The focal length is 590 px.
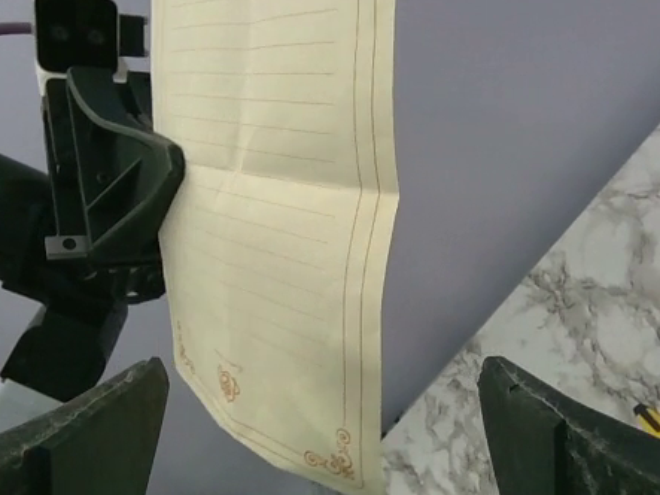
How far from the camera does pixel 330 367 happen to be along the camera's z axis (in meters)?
0.175

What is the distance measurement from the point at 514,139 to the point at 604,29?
0.554 ft

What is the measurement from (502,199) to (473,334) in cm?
19.9

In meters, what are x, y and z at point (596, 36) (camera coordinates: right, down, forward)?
(0.332, -0.262, 0.736)

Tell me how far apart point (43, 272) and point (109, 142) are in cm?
12.9

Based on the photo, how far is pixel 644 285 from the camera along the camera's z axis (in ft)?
1.947

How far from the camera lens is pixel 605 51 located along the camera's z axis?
742mm

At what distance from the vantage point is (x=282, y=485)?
2.865 feet

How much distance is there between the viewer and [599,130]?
0.770 metres

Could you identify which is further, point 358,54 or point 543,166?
point 543,166

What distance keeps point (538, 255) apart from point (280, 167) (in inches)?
27.41

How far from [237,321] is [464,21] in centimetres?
60.8

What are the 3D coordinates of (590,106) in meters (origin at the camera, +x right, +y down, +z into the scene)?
(0.337, -0.182, 0.760)

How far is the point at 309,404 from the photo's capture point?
18.4 centimetres

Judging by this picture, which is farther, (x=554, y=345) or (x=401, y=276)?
(x=401, y=276)

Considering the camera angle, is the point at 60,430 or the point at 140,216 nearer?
the point at 60,430

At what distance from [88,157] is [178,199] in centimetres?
7.9

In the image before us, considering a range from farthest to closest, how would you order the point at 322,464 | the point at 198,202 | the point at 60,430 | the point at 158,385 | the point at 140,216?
the point at 140,216 > the point at 198,202 > the point at 322,464 > the point at 158,385 > the point at 60,430

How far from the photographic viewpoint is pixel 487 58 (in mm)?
723

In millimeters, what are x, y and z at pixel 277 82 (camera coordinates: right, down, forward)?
(-16, -50, 183)

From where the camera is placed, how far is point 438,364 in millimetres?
838

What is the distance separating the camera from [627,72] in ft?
2.472

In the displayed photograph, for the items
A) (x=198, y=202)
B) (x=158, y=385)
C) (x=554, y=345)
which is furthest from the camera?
(x=554, y=345)
